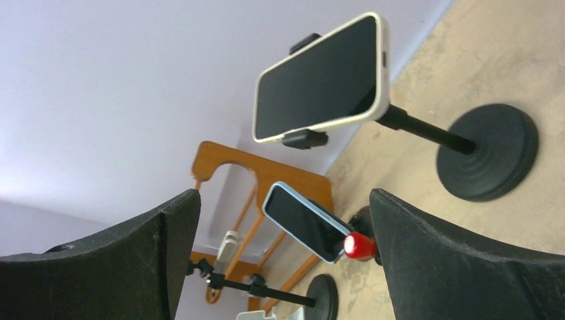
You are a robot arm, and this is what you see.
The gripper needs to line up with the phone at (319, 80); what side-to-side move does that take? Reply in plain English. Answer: For the phone at (319, 80): 27mm to the right.
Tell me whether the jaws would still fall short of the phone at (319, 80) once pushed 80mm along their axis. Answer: yes
